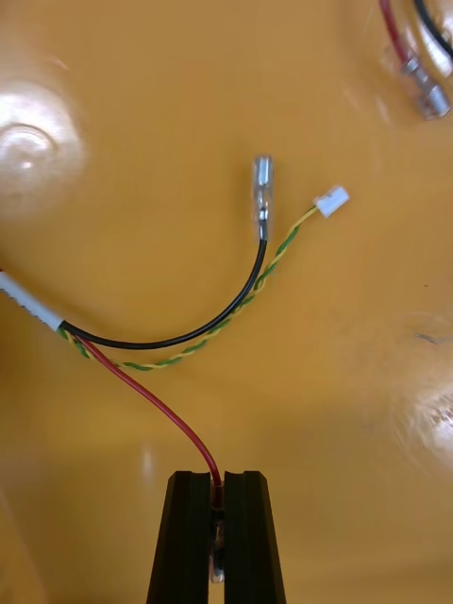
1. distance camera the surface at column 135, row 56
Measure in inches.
~4in
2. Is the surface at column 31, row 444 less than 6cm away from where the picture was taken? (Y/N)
N
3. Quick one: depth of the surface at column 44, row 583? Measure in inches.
~6in
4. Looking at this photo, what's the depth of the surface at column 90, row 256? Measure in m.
~0.11m
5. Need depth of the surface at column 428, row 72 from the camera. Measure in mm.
~93mm
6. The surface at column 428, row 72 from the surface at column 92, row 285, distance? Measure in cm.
~11cm
